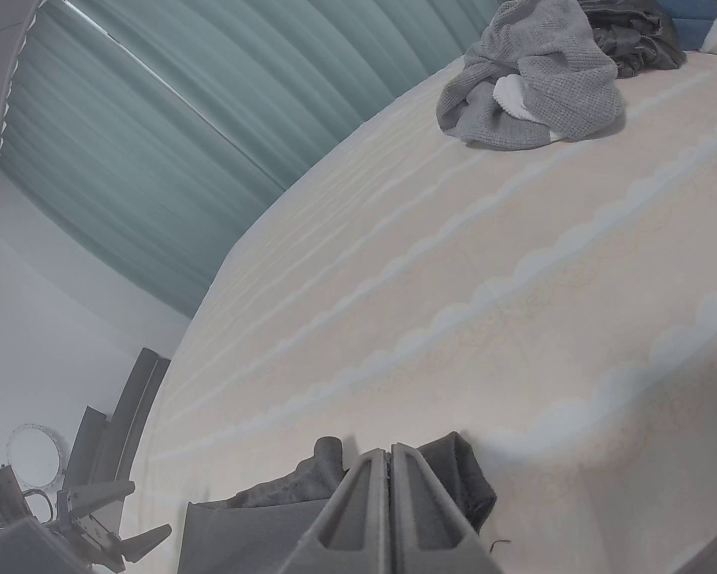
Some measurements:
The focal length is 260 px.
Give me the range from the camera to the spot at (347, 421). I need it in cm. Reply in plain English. It's roughly 14.8 centimeters from the lens.
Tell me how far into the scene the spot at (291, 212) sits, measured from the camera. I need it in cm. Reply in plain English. Roughly 70.2 centimeters.
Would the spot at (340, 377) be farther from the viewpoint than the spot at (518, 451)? Yes.
